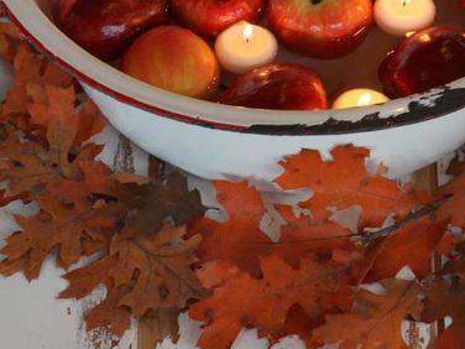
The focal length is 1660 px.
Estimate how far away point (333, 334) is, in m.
1.060
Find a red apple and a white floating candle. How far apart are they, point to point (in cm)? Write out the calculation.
Red apple: at (108, 14), depth: about 113.3 cm
White floating candle: at (245, 47), depth: about 113.0 cm
Gap across the image: about 9.7 cm
Depth gap = 113.3 - 113.0 = 0.3 cm
Total distance = sqrt(gap across the image^2 + depth gap^2) = sqrt(9.7^2 + 0.3^2) = 9.7 cm
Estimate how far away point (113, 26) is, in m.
1.133
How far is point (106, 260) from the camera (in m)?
1.100
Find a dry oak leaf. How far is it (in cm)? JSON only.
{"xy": [266, 297], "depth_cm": 107.4}
